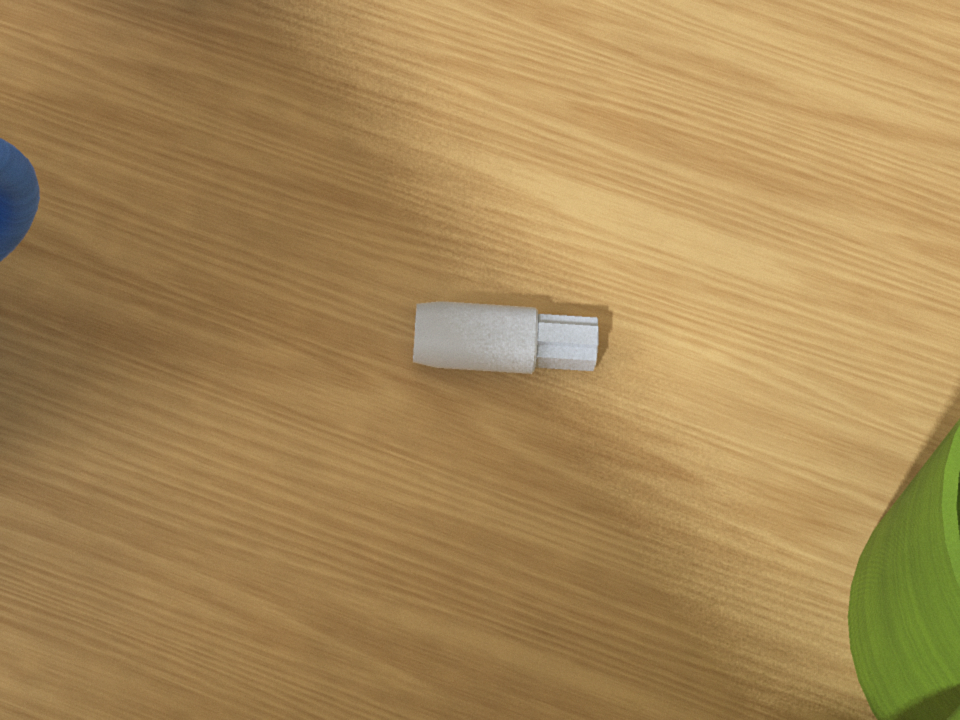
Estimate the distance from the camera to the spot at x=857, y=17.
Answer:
543 mm.
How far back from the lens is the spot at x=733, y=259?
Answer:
512 mm.
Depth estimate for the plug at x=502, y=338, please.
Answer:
486 mm.
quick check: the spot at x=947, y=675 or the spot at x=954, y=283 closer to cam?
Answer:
The spot at x=947, y=675.
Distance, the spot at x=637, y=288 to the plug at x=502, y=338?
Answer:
42 mm.
